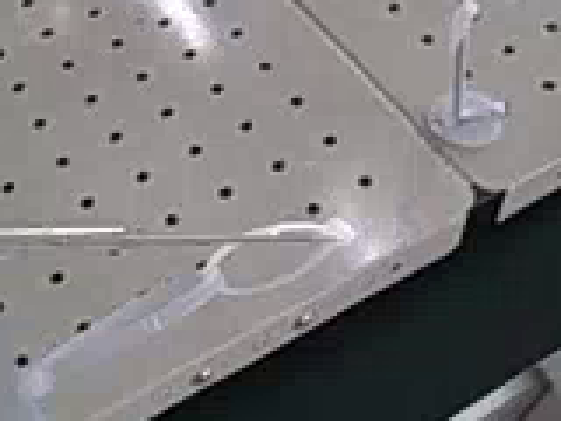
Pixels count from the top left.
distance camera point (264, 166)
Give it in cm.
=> ~36.5 cm
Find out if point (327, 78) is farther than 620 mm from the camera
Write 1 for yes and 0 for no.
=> 0
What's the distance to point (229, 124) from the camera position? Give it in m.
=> ~0.379 m
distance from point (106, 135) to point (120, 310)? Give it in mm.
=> ~98 mm
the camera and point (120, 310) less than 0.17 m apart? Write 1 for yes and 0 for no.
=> 0
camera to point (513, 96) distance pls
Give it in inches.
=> ~15.4 in
